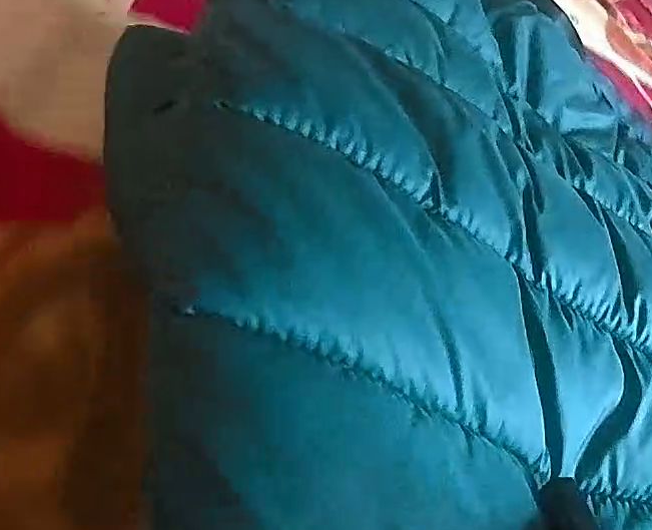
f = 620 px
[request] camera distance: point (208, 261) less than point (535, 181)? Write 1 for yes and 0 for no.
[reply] 1
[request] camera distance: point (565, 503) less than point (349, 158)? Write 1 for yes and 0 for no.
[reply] 1
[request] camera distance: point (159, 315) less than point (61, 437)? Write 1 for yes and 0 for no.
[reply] 1
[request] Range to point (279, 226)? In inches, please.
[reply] 4.0 inches.
